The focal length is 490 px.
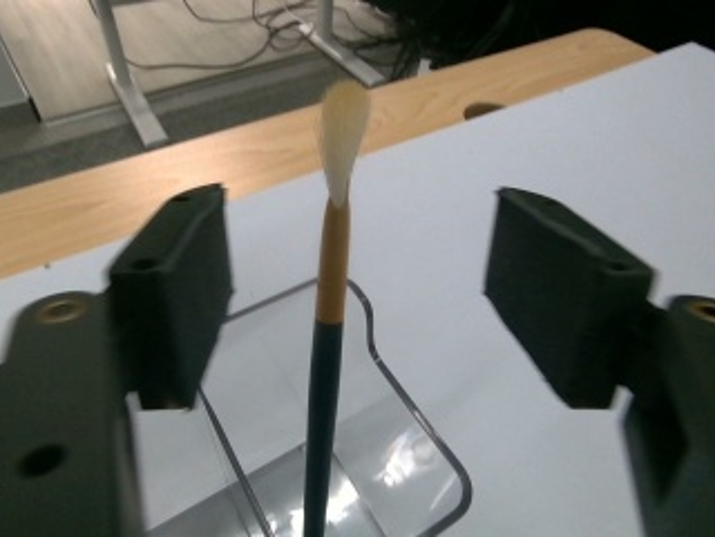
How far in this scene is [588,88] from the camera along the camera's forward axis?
1.375 feet

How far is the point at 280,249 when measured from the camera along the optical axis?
27.0cm

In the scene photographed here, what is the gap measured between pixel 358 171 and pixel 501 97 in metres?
0.192

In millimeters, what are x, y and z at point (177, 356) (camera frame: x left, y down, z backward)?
(31, 15, -81)

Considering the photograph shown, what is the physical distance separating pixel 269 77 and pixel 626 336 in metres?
1.759

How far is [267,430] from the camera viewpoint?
19.4 centimetres

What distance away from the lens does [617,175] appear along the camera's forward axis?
0.342m

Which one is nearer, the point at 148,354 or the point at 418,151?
the point at 148,354

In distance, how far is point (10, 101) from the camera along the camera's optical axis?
1.326 metres

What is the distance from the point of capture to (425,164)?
1.093 ft

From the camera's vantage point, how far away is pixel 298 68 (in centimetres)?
173.5

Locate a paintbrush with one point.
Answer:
[334, 262]

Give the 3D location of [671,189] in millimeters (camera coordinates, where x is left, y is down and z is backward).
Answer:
(-211, -54, -336)

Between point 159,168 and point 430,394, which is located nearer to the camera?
point 430,394

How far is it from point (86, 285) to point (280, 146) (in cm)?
18.0

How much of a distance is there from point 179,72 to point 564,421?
1744mm

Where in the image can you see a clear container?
[396, 446]

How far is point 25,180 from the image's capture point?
1212 millimetres

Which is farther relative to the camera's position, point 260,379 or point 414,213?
point 414,213
